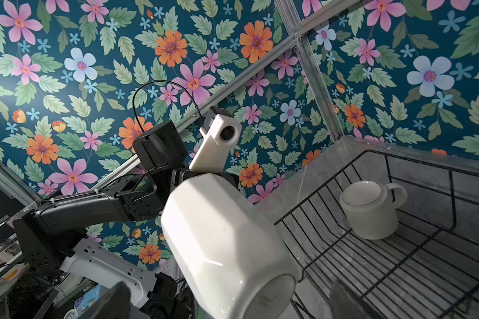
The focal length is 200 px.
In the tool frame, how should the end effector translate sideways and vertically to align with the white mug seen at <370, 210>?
right: 0.267 m and down: 0.132 m
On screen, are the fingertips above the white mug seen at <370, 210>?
no
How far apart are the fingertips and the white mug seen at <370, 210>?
0.389 m
